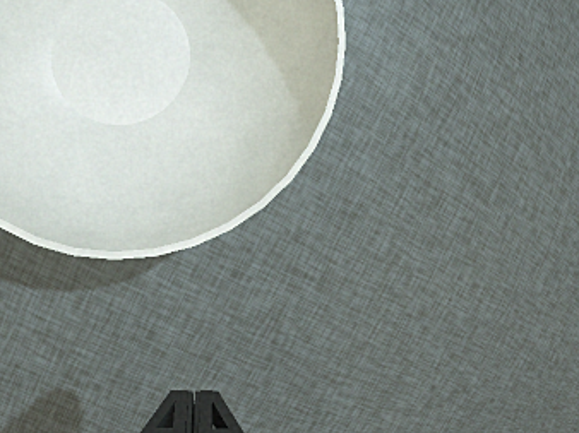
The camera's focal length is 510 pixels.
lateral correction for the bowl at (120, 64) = Left 2 inches
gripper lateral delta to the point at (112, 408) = Left 2 inches
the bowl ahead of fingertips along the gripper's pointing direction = 7 inches
